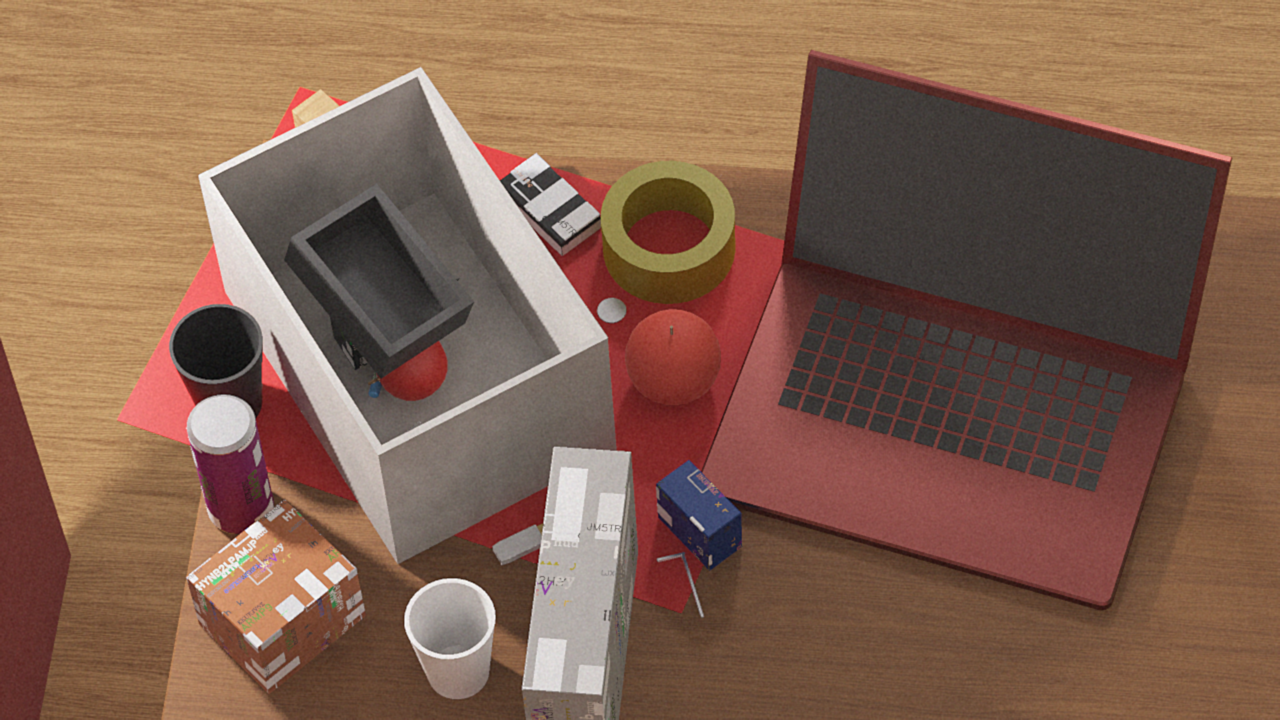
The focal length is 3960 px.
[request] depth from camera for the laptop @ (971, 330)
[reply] Looks like 10.5 ft.
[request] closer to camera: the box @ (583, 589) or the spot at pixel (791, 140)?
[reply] It looks like the box @ (583, 589) is nearer.
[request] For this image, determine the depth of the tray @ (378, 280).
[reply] The camera is 10.4 ft from the tray @ (378, 280).
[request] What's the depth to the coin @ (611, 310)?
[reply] The depth is 10.6 ft.
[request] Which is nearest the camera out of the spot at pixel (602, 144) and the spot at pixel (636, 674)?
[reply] The spot at pixel (636, 674) is the nearer one.
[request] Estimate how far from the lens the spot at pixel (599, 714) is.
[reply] 9.6 ft or so.
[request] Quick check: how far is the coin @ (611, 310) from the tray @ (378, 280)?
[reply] About 0.7 ft.
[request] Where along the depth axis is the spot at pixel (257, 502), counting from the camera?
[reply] Maybe 10.2 ft.
